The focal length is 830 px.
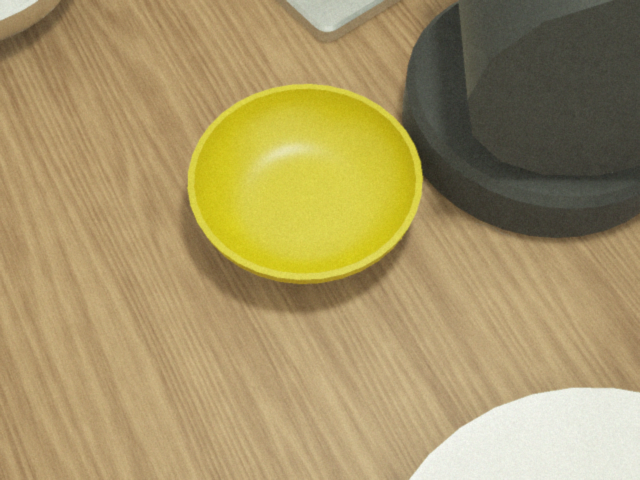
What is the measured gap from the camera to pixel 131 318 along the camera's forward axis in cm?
38.8

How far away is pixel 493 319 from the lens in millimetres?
387

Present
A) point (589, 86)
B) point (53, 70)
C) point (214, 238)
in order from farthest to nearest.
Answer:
point (53, 70) → point (214, 238) → point (589, 86)

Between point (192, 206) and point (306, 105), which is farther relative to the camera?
point (306, 105)

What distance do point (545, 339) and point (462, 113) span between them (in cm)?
11.4

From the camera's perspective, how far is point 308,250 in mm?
401

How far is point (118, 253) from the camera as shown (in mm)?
405

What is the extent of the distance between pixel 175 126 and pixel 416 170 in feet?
0.44

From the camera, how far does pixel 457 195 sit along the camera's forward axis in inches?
15.95

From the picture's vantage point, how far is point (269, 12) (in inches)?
19.02

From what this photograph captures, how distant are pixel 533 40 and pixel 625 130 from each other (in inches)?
2.88

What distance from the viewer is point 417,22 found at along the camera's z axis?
18.86 inches

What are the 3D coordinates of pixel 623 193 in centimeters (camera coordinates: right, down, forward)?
(13.9, -2.1, 38.2)

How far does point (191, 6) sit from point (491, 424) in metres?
0.29

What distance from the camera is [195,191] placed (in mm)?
389

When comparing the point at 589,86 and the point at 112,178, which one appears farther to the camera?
the point at 112,178

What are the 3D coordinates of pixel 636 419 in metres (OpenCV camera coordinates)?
(0.133, 0.075, 0.349)

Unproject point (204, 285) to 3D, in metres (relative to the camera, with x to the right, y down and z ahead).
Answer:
(-0.055, 0.022, 0.396)

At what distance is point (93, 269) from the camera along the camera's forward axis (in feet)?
1.31

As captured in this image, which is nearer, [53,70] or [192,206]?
[192,206]

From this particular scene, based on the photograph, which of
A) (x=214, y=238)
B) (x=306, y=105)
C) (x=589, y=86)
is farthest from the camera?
(x=306, y=105)

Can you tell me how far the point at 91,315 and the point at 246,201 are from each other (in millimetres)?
92

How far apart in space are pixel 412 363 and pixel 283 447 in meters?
0.07
